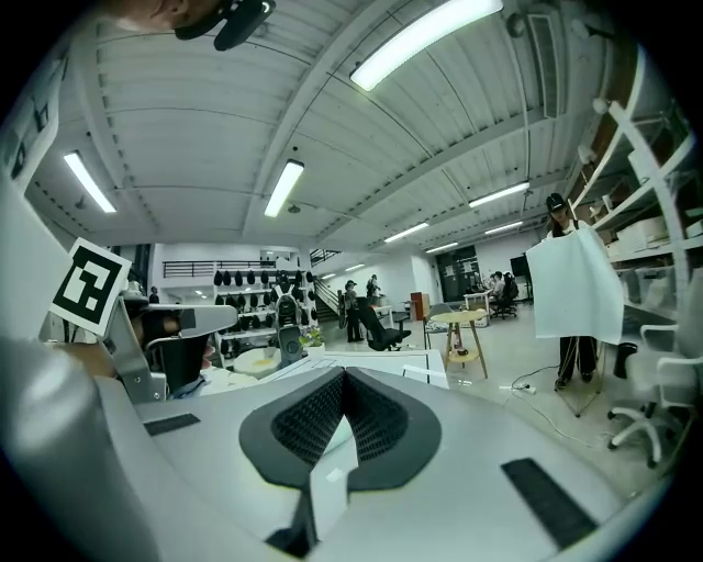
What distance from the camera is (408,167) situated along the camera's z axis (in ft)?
7.08

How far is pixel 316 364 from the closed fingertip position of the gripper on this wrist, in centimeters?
62.1

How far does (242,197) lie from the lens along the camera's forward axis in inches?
89.31

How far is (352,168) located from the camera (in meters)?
2.14

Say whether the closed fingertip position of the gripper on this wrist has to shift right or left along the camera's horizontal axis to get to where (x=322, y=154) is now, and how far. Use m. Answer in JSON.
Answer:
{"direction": "left", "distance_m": 0.305}

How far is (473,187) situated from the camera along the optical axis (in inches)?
100.94

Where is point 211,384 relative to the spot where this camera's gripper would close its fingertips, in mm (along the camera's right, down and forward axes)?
(-768, 513, 609)

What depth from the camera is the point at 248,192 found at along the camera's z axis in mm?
2153

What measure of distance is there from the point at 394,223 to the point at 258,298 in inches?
143.46

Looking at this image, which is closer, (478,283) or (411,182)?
(411,182)

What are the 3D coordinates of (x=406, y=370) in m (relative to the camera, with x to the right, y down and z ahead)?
(0.196, 0.274, 0.491)

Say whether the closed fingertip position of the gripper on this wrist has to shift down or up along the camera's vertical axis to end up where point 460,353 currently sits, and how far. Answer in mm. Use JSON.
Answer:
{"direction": "down", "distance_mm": 691}

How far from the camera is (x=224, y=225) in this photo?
2921mm

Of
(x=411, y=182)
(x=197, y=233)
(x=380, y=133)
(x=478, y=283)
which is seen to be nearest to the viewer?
(x=380, y=133)

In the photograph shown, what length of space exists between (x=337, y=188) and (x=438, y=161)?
5.316ft

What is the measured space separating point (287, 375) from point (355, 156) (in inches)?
98.99

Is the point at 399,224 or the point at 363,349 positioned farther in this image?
the point at 399,224

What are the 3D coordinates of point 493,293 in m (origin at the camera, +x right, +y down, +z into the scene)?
(3.922, 0.195, 3.598)

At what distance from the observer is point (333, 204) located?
3.06 m

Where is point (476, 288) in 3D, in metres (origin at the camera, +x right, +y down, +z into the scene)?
(3.331, 0.047, 3.660)

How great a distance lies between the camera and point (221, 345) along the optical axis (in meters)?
2.44

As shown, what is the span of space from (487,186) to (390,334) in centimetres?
351.8

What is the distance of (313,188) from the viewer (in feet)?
8.15

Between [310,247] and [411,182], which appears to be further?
[310,247]

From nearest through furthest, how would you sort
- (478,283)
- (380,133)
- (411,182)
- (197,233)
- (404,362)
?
1. (404,362)
2. (380,133)
3. (411,182)
4. (197,233)
5. (478,283)

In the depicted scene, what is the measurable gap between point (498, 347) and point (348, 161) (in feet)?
11.65

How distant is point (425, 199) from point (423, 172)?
1122 mm
